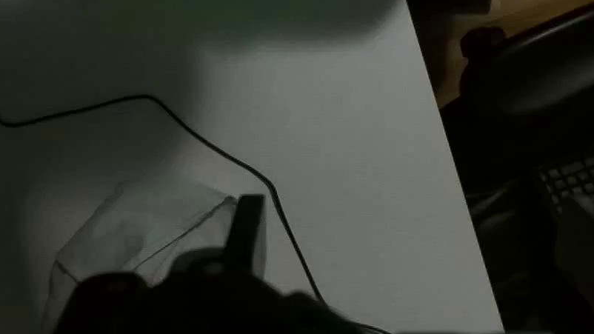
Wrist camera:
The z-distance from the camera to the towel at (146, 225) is 24 inches.
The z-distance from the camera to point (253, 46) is 23 inches.
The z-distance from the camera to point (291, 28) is 23 inches.
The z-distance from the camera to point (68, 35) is 24 inches.
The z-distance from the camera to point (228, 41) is 23 inches.
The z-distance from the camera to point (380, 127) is 23 inches.
